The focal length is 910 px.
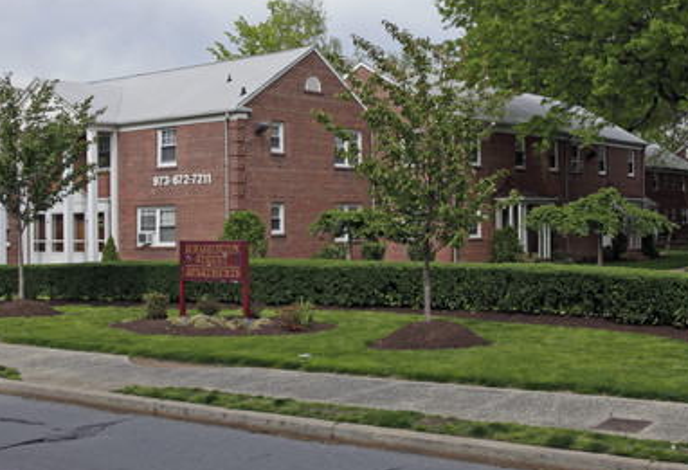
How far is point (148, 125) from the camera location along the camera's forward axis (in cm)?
3477

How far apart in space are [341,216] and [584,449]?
70.9ft

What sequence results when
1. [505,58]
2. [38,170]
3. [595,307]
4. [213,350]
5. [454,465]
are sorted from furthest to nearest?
[505,58] > [38,170] > [595,307] > [213,350] > [454,465]

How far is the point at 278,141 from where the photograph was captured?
34105mm

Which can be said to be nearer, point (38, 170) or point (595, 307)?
point (595, 307)

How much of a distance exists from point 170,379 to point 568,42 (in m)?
20.7

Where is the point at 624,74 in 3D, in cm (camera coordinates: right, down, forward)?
(885, -506, 2843)

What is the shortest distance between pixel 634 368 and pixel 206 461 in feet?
20.4

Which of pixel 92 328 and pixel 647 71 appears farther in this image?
pixel 647 71

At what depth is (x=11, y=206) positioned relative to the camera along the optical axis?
21.9 metres

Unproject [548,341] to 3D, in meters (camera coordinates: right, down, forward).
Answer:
(3.31, 1.71, 14.86)

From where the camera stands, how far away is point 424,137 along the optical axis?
15.3m

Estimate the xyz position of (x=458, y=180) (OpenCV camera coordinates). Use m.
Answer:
(1.94, -0.92, 15.40)

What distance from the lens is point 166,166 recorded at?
112 ft

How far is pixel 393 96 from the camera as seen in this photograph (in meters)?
15.2

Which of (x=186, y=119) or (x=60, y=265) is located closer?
(x=60, y=265)

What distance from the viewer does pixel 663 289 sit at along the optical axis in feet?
52.7

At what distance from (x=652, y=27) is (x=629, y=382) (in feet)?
56.7

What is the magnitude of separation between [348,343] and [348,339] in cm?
48

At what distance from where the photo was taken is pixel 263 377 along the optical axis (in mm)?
12179

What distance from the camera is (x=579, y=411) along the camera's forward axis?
9.59 m

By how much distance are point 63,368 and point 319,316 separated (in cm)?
691

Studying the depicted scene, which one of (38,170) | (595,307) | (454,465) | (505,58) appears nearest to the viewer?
(454,465)
